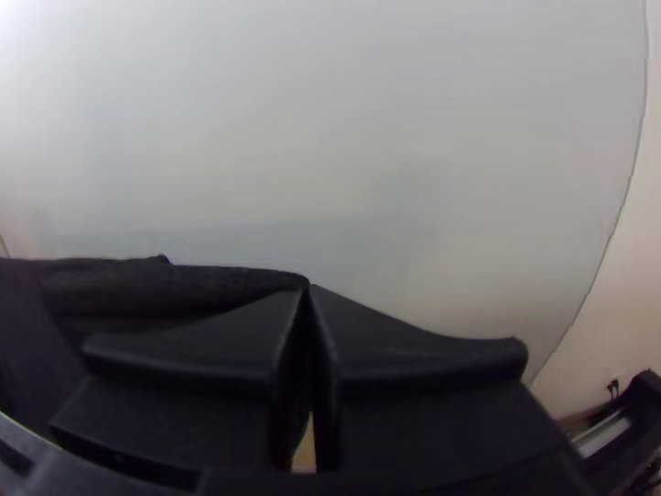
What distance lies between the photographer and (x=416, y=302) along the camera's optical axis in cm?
58.2

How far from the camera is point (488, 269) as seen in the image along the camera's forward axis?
52.5cm

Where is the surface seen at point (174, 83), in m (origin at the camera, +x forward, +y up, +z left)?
(0.383, 0.243, 0.232)

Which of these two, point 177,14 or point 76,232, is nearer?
point 177,14

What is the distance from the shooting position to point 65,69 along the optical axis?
362mm

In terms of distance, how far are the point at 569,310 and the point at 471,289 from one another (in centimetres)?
30.8

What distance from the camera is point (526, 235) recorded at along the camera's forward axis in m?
0.477

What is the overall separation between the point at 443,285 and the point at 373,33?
1.418 ft

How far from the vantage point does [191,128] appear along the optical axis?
42.6cm

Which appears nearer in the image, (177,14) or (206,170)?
(177,14)

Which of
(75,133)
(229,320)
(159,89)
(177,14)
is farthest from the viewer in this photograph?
(75,133)

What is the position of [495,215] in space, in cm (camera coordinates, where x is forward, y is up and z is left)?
(46.2, 4.6, -26.9)

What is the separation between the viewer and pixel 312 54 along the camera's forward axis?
1.154 ft

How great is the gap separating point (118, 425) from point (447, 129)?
450 mm

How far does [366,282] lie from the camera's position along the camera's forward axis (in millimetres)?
565

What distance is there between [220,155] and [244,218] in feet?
0.373

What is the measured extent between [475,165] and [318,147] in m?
0.233

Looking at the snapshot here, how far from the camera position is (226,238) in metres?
0.542

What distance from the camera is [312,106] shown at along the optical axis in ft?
1.293

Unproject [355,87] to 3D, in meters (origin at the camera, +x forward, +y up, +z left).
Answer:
(0.373, 0.207, -0.036)

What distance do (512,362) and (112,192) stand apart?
0.671 m

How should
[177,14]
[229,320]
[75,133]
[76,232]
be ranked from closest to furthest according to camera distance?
[229,320] < [177,14] < [75,133] < [76,232]

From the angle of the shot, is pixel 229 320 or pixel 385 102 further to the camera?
pixel 385 102
